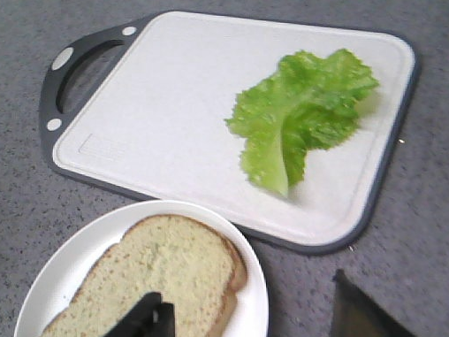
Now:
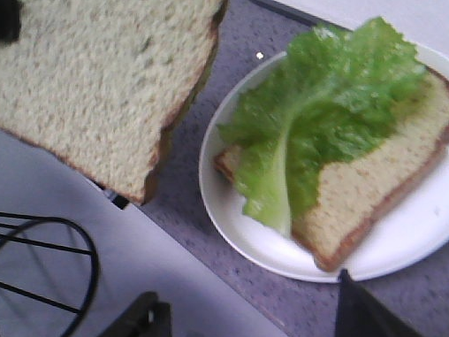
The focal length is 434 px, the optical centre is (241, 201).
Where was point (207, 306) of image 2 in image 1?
out of view
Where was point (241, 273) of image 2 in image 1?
out of view
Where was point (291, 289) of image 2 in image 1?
out of view
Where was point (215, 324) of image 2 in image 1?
out of view
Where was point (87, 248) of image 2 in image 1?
out of view
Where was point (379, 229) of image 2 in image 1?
out of view
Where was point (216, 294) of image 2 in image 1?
out of view
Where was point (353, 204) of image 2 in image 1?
out of view
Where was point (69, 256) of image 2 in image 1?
out of view
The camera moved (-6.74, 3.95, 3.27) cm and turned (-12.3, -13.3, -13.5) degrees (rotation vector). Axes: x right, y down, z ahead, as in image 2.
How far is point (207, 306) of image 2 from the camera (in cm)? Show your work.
In image 1: out of view, so can't triangulate
Depth by eye ≈ 127.7 cm
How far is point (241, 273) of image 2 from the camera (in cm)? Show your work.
In image 1: out of view, so can't triangulate
Depth by eye ≈ 28.5 cm
